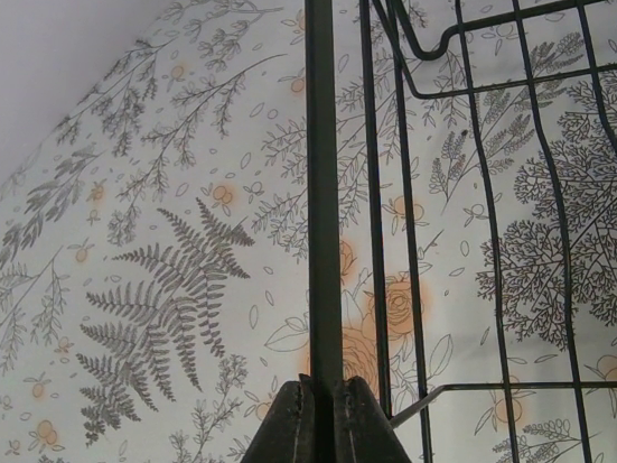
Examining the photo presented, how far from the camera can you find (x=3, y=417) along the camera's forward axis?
31.0 centimetres

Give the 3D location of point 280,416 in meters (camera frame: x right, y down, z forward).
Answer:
(-0.004, 0.029, 0.075)

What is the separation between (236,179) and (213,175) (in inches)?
0.65

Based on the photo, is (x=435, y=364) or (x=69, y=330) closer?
(x=435, y=364)

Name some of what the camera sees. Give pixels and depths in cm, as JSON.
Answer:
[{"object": "dish rack", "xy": [321, 131], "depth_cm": 10.2}]

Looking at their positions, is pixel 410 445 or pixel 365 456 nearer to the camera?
pixel 365 456

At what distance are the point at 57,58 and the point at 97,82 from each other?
0.105ft

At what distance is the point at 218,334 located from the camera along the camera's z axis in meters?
0.27

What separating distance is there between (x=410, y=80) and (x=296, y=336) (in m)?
0.15

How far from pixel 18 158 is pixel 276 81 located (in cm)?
20.1

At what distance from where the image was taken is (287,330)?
10.14 inches

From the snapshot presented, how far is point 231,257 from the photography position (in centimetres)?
27.8

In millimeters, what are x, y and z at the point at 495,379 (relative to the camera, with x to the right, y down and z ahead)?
(85, 67, 219)

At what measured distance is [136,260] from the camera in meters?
0.30

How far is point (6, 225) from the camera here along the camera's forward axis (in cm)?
34.4

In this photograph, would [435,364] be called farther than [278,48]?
No

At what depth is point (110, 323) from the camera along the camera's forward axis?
0.974 ft

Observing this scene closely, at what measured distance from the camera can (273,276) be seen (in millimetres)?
266
